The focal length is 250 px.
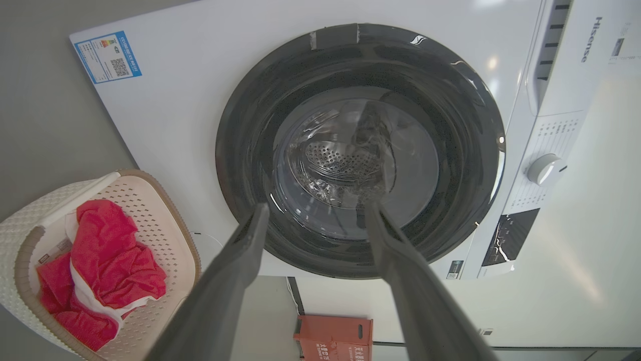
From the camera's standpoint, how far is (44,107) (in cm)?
36.8

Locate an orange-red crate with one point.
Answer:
(333, 336)

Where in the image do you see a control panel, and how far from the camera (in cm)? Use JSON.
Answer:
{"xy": [511, 235], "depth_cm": 49.0}

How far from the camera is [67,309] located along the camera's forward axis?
33.3cm

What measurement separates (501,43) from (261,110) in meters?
0.35

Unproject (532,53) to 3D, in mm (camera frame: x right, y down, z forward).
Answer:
(287, -160, 316)

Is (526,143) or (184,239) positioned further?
(184,239)

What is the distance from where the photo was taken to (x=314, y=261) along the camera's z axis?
0.53m

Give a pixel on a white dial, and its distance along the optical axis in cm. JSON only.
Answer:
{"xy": [545, 169], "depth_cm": 39.7}

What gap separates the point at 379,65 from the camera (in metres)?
0.33

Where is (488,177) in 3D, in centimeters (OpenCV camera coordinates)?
(26.7, 0.7, 38.0)

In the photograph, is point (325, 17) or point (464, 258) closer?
point (325, 17)

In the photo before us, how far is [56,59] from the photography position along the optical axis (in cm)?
38.6

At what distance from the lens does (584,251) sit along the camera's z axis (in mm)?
544

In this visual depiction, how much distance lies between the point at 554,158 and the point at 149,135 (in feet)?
2.35

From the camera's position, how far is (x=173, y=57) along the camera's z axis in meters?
0.38

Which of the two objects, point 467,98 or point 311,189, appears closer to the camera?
point 467,98

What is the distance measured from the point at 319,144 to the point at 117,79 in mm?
369

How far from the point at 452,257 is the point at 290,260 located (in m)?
0.35

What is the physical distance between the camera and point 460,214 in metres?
0.43
